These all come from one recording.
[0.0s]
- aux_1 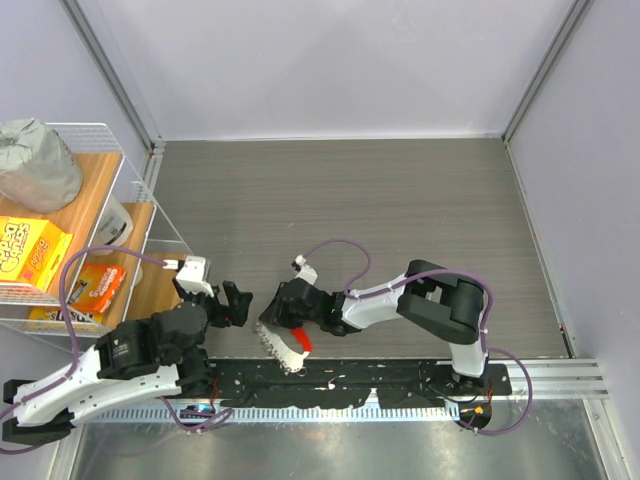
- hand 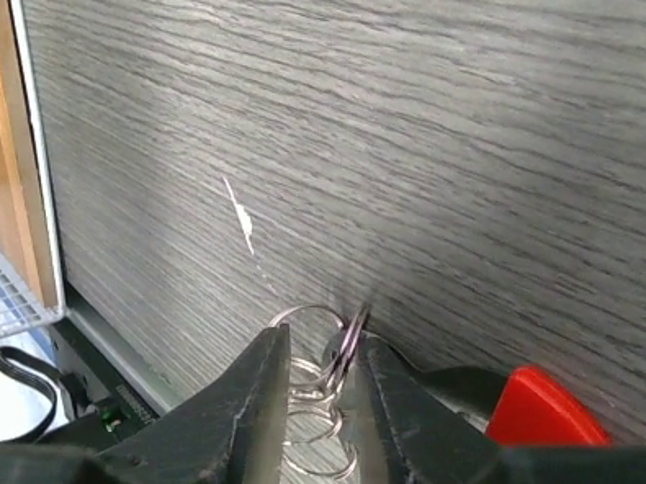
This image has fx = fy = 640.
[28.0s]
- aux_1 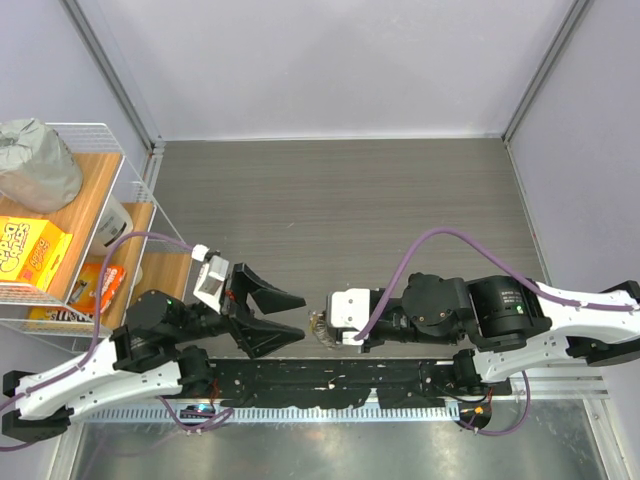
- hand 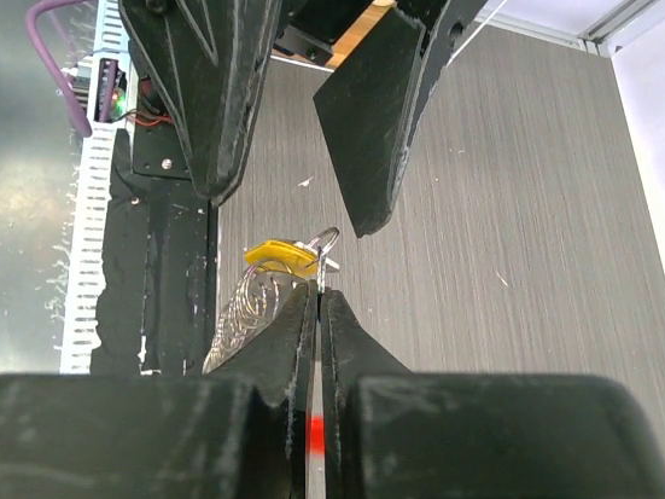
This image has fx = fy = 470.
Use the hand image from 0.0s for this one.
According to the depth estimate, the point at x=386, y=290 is 14.5 cm from the camera.
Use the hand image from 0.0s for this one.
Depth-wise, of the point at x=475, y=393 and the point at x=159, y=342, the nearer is the point at x=475, y=393.
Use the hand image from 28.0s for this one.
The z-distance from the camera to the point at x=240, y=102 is 13.0 cm.
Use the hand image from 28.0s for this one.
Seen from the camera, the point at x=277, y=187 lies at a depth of 54.6 cm.
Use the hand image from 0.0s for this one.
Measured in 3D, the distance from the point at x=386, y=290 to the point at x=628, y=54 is 7.2 cm.
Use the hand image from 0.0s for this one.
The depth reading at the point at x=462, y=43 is 11.3 cm.
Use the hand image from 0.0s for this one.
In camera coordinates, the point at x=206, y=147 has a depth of 19.1 cm.
